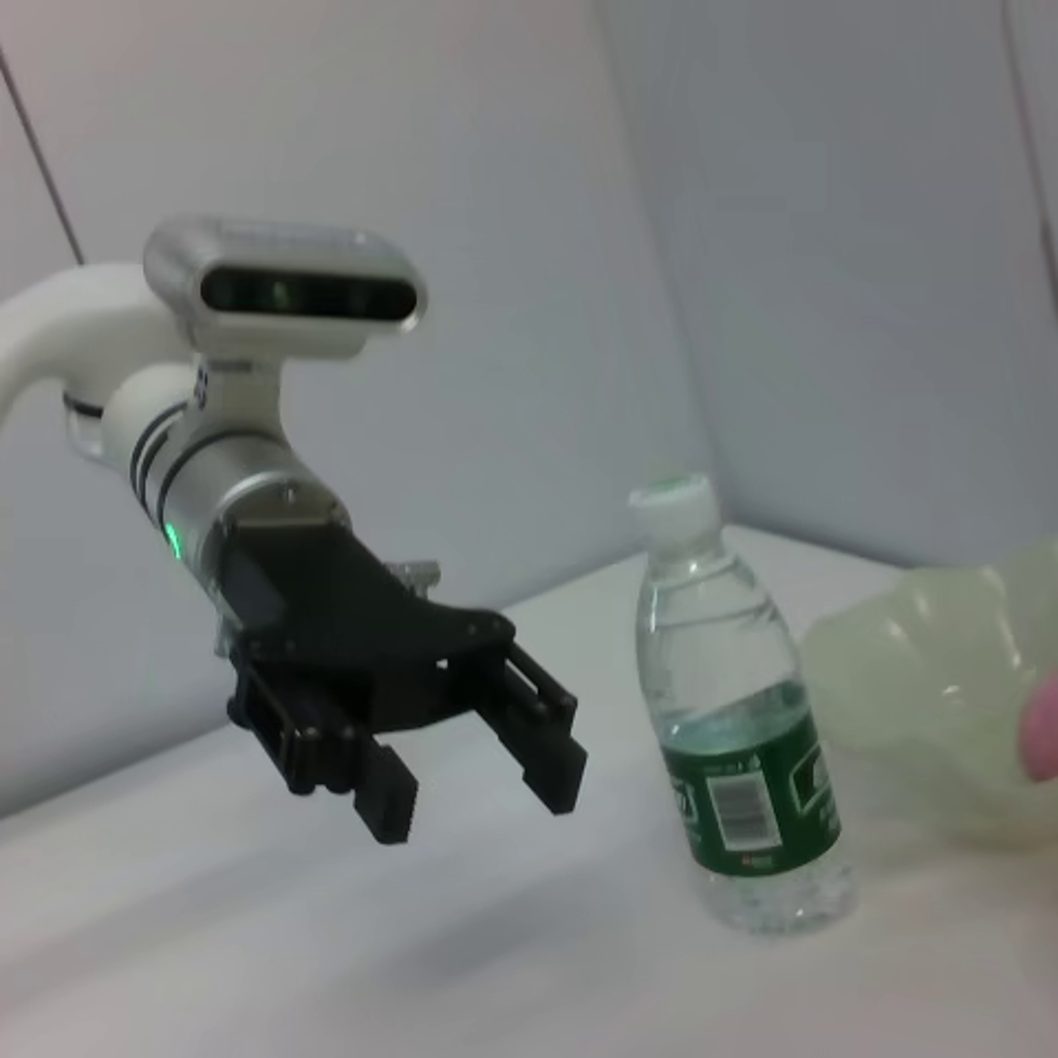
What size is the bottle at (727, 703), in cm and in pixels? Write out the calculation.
True size ≈ 18.0 cm
Opposite edges: (670, 481), (786, 931)
Size in the image = sqrt((786 - 670)^2 + (931 - 481)^2) = 465 px
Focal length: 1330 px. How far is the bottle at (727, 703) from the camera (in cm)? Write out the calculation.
Distance from the camera = focal length * true size / size in the image = 1330 * 18.0 / 465 = 51.5 cm
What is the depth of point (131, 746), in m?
0.912
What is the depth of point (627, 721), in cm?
73.8
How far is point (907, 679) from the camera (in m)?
0.639
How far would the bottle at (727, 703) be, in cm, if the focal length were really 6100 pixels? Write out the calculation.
Distance from the camera = focal length * true size / size in the image = 6100 * 18.0 / 465 = 236.1 cm
